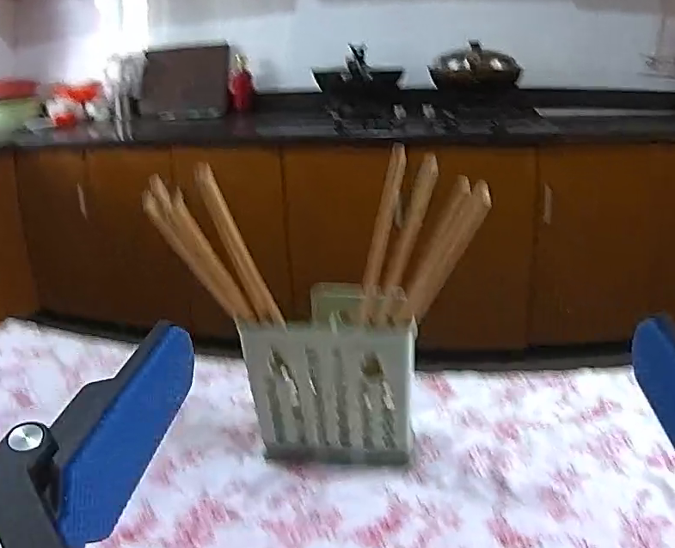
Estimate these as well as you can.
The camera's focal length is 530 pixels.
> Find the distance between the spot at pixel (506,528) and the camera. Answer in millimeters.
343
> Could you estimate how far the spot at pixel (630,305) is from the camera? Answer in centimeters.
147.8
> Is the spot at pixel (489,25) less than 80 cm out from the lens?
nope
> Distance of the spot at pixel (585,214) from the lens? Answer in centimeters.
140.0
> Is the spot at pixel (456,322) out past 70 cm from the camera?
yep
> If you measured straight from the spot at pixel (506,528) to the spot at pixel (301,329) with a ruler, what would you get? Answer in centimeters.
20.8
